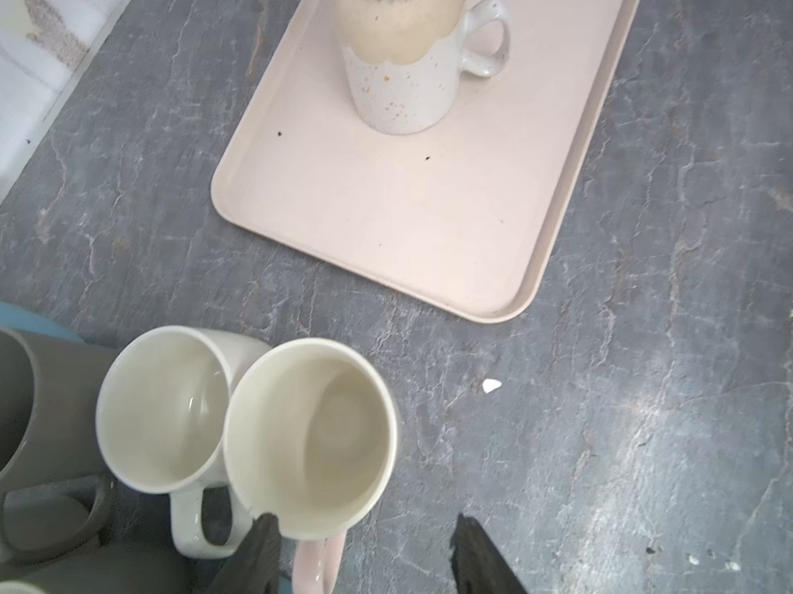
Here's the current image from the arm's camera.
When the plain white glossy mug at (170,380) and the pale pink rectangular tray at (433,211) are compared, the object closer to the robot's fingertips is the plain white glossy mug.
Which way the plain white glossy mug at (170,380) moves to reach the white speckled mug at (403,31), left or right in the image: right.
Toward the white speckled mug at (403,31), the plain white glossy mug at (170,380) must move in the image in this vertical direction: up.
